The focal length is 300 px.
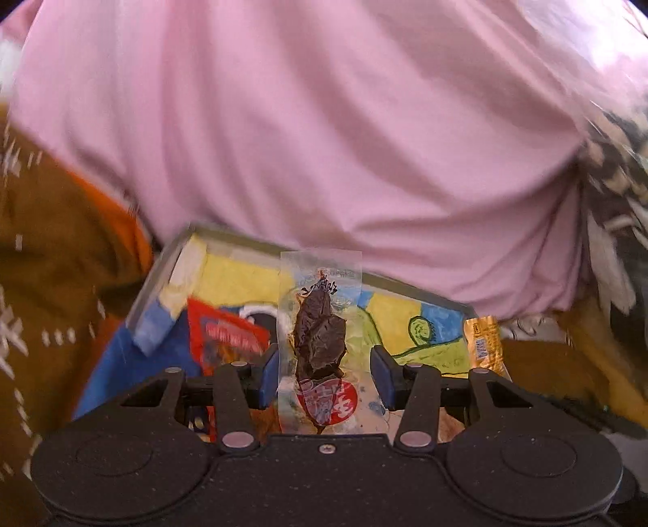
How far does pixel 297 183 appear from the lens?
26.7 centimetres

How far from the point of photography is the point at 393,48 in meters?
0.243

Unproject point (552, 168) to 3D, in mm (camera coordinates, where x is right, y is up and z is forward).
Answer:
(318, 156, 319)

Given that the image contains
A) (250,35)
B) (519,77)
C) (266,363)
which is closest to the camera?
(266,363)

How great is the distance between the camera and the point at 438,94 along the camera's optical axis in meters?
0.275

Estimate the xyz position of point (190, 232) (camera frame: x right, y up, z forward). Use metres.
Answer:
(-0.126, 0.043, 0.259)

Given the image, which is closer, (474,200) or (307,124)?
(307,124)

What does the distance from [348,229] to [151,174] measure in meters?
0.193

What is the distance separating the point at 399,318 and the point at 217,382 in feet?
0.868

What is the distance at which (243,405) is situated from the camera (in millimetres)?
74

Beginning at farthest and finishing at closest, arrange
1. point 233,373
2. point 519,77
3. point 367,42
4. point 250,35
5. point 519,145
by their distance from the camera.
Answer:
point 519,145
point 519,77
point 367,42
point 250,35
point 233,373

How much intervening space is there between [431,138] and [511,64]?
17.2cm

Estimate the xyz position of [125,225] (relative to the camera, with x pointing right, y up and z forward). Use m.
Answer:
(-0.165, 0.044, 0.205)

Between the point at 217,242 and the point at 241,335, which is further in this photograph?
the point at 217,242

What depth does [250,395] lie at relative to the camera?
0.313ft

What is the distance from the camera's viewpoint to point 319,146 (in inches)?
10.30

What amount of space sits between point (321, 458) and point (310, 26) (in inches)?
12.44

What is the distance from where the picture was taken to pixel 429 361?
0.297 metres

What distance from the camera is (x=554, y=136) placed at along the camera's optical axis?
0.310 metres

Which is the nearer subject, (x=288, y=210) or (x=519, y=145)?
(x=288, y=210)

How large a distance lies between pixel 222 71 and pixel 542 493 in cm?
31.4

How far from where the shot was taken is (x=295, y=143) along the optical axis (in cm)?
25.2

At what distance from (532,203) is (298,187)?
337 mm
